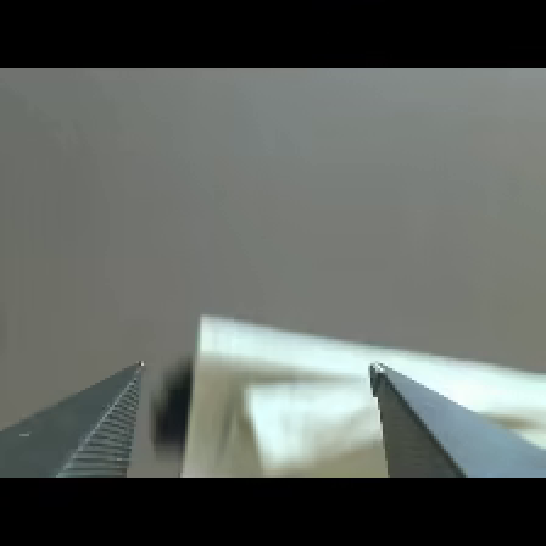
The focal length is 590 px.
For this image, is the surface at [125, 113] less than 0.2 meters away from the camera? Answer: no
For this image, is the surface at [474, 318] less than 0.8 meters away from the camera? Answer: yes
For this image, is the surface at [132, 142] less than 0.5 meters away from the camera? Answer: yes
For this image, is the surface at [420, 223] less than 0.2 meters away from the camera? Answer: no
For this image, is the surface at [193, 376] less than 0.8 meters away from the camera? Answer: yes
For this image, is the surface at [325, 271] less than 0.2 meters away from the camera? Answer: no
